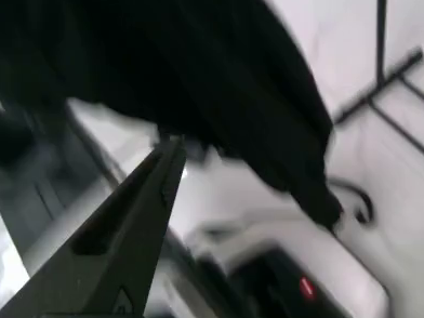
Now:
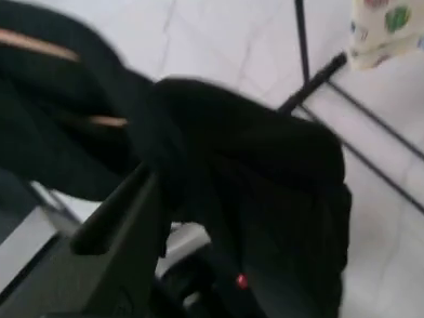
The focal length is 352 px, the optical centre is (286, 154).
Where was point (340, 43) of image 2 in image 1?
[416, 39]
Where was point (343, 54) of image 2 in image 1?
[419, 50]
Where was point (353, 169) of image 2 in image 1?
out of view
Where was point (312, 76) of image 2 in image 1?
[386, 73]
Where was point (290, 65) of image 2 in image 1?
[360, 62]
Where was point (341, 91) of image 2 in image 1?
[416, 90]
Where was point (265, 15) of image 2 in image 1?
[335, 11]
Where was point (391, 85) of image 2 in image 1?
out of view
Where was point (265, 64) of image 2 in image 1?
[334, 61]
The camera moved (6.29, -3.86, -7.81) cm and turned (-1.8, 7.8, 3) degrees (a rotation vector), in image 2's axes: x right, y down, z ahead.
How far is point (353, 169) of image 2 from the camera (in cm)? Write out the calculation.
In image 1: out of view, so can't triangulate
Estimated depth: about 118.8 cm
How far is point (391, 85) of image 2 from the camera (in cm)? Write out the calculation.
In image 1: out of view, so can't triangulate
Estimated depth: about 128.6 cm
